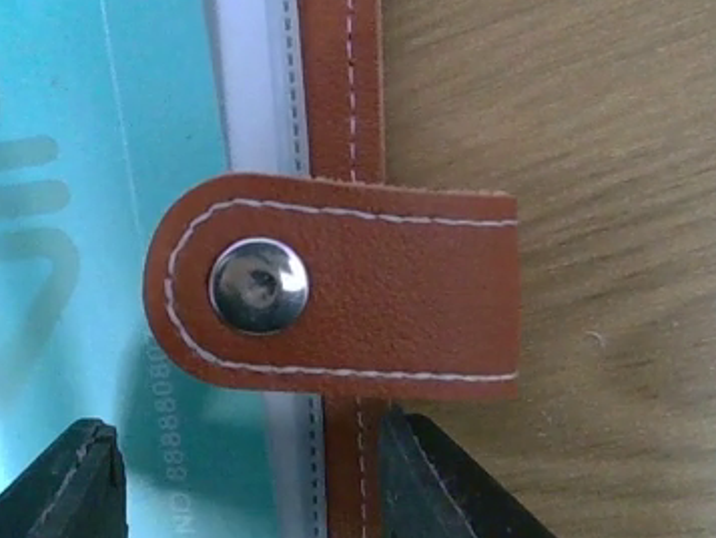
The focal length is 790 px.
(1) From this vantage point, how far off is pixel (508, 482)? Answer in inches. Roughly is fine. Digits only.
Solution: 4
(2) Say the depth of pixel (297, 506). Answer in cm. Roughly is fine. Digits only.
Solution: 10
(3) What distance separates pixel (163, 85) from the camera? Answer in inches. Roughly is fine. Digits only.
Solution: 3
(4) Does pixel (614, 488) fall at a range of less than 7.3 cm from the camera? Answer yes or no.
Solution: No.
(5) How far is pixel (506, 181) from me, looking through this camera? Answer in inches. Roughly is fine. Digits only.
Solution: 4
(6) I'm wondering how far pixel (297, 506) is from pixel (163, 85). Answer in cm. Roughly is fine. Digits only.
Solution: 5
